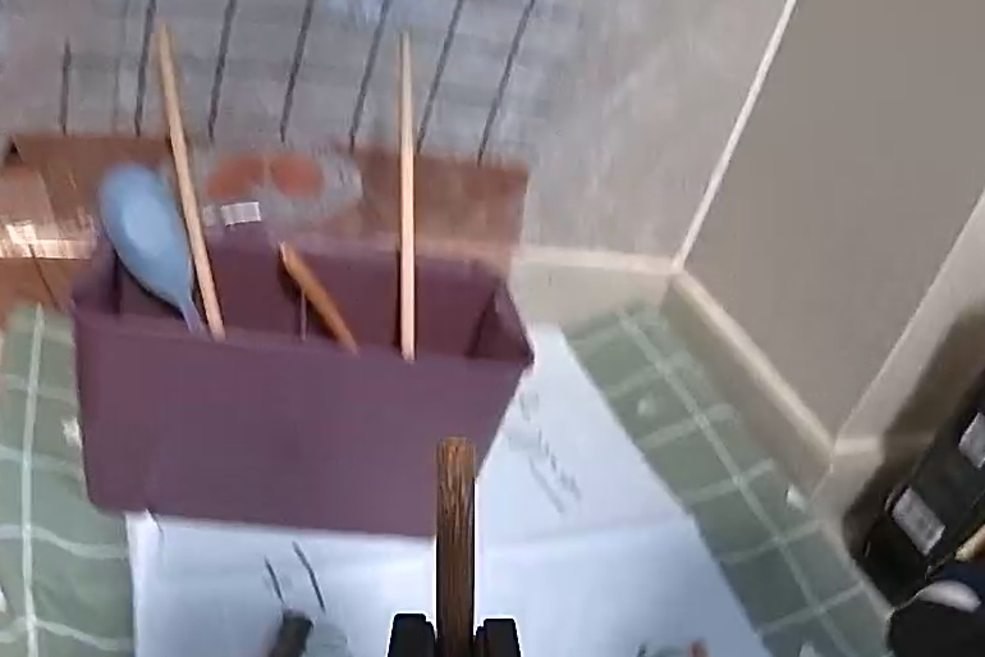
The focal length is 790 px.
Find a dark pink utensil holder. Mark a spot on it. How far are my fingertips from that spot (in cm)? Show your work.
Where the fingertips would meet: at (447, 633), depth ≈ 13.1 cm
Dark pink utensil holder: at (270, 425), depth ≈ 31.5 cm
Forward = object depth - fingertip depth = 31.5 - 13.1 = 18.4 cm
Right of the fingertips ≈ -7.2 cm
Down from the fingertips ≈ -3.6 cm
Total distance = √(forward² + right² + down²) = √(18.4² + (-7.2)² + (-3.6)²) = 20.1 cm
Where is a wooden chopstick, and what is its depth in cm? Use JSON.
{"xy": [164, 44], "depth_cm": 31.1}
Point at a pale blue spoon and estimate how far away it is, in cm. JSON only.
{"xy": [136, 206], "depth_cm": 31.3}
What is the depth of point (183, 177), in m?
0.322
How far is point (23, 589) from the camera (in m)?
0.274
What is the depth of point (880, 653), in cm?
37.9
